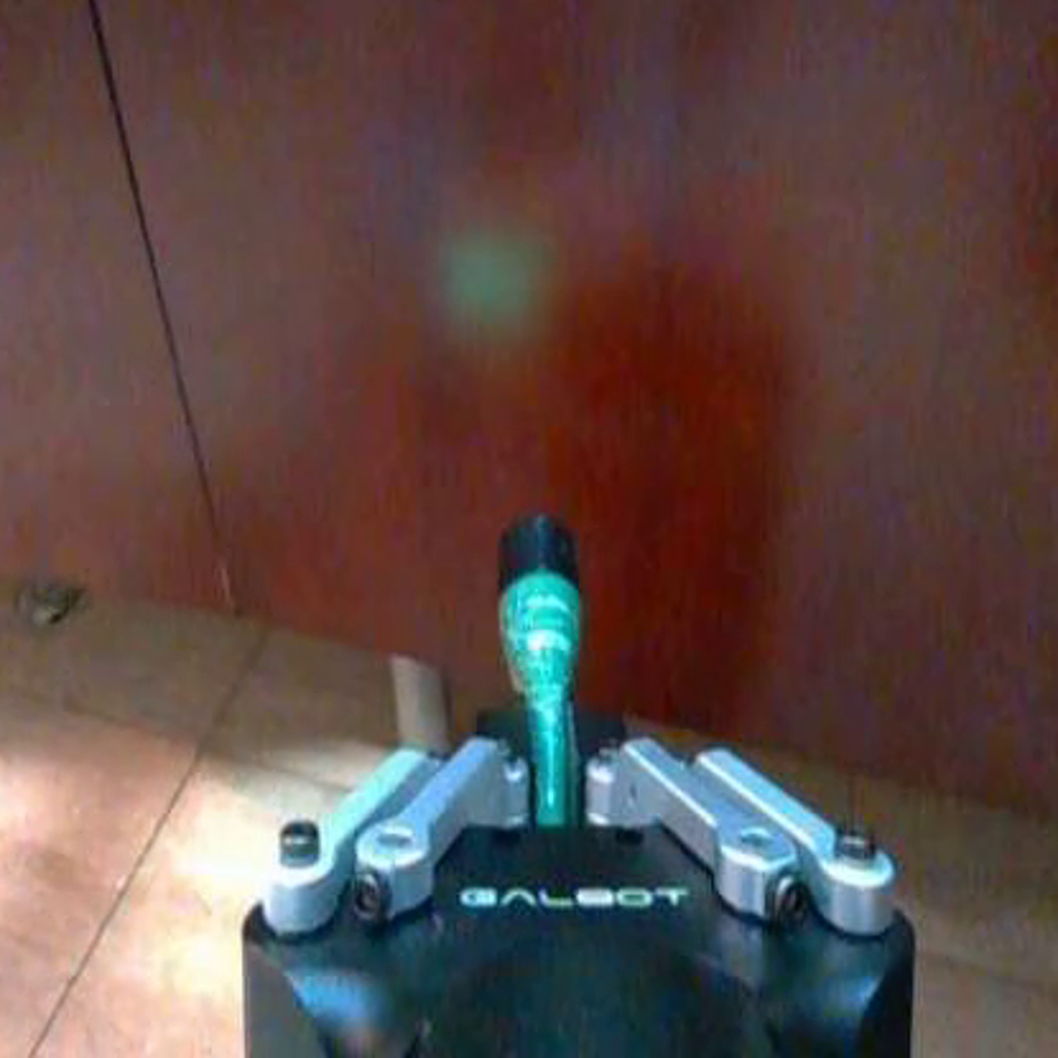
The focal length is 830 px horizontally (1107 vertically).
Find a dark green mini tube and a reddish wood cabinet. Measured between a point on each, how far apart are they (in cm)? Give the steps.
Dark green mini tube: pixel (541, 646), depth ≈ 21.1 cm
Reddish wood cabinet: pixel (829, 347), depth ≈ 41.1 cm
Difference across the image ≈ 17.2 cm
Depth difference = 41.1 − 21.1 = 20.0 cm
Distance = √(difference across the image² + depth difference²) = √(17.2² + 20.0²) = 26.4 cm
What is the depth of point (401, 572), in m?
0.564
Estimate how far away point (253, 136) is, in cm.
45.2
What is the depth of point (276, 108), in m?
0.441
